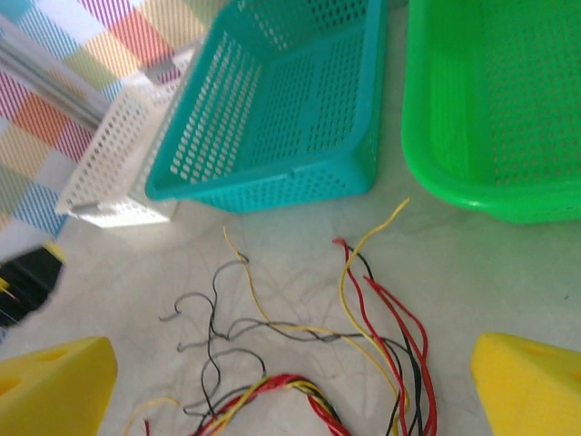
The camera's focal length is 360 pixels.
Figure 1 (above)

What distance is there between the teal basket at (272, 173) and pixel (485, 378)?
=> ~22.1 centimeters
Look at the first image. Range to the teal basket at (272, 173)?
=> ~28.6 centimeters
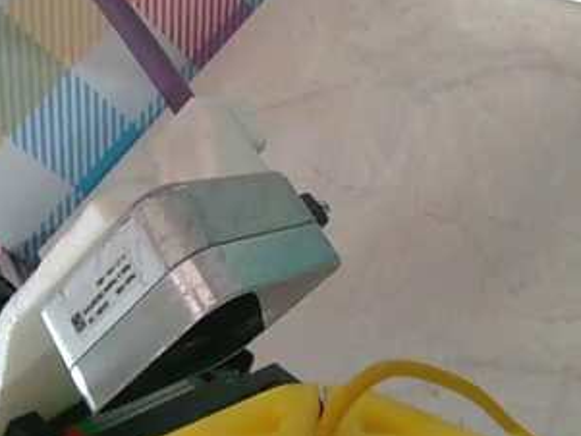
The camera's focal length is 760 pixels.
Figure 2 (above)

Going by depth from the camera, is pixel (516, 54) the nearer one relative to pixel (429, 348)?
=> No
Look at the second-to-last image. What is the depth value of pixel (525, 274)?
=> ~25.2 centimeters
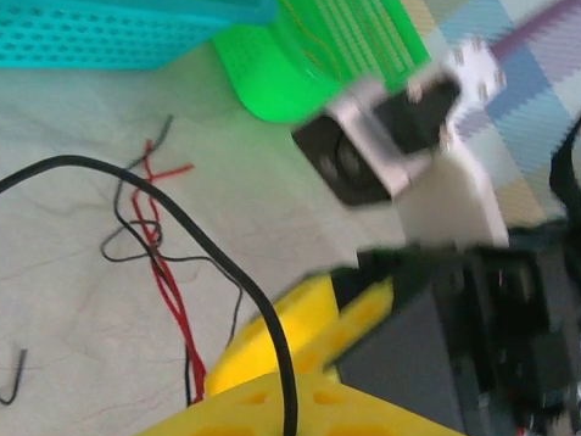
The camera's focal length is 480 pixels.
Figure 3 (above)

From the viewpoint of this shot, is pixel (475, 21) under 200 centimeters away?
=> Yes
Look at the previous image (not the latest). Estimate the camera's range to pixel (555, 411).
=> ~35.9 centimeters
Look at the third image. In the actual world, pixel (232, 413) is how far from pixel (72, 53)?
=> ~29.3 centimeters
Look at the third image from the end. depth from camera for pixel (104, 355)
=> ~9.0 centimeters
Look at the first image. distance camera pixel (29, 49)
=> ~71.4 centimeters
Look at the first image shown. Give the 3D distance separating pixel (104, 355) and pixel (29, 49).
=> ~86.8 centimeters
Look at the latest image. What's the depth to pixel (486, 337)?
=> ~13.9 centimeters
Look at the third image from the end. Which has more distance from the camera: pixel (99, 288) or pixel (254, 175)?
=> Pixel (99, 288)
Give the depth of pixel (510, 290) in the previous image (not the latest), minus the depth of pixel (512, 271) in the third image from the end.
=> 14.8 centimeters
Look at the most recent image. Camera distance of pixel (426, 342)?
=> ~13.0 centimeters
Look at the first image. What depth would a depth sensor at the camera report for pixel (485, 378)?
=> ~8.8 centimeters
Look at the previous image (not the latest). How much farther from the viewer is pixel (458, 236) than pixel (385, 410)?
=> ~36.0 centimeters
